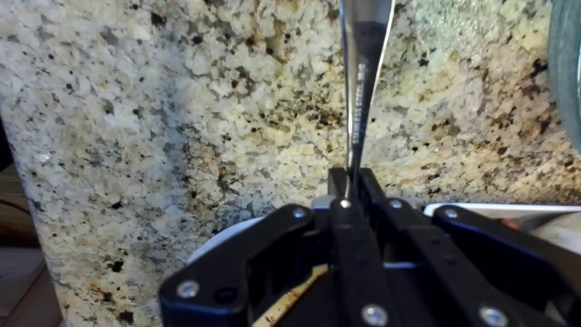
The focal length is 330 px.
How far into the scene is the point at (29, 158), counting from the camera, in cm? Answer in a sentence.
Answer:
From the viewpoint of this photo, the point at (29, 158) is 27.3 cm away.
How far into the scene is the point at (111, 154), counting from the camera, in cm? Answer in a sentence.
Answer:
From the viewpoint of this photo, the point at (111, 154) is 27.7 cm away.
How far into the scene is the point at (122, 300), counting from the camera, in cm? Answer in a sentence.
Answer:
From the viewpoint of this photo, the point at (122, 300) is 36.2 cm away.
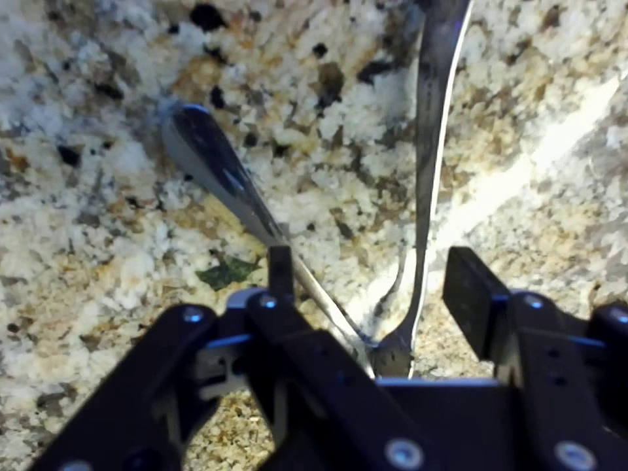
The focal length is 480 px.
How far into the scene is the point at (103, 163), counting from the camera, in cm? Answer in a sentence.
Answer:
From the viewpoint of this photo, the point at (103, 163) is 17.5 cm away.
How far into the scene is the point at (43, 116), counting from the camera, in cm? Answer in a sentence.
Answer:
From the viewpoint of this photo, the point at (43, 116) is 16.5 cm away.
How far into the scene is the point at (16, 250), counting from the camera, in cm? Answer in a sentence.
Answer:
From the viewpoint of this photo, the point at (16, 250) is 18.4 cm away.
